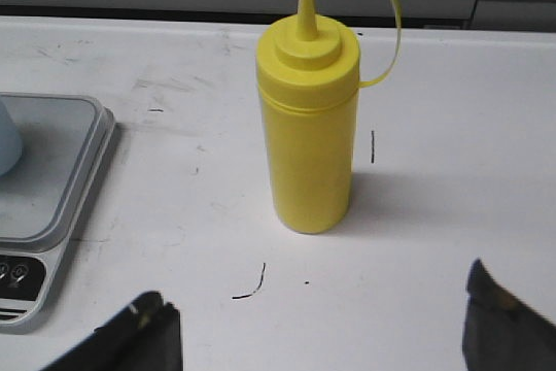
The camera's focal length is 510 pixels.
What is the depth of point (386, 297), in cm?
37.3
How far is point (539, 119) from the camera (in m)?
0.468
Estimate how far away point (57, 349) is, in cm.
35.4
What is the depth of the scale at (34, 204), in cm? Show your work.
True span ≈ 19.4 cm
Opposite edges: (14, 326), (62, 96)
Span in pixels = √((62 − 14)² + (326 − 96)²) = 235 px
Depth = focal length × true span ÷ span in pixels = 510 × 19.4 ÷ 235 = 42.1 cm
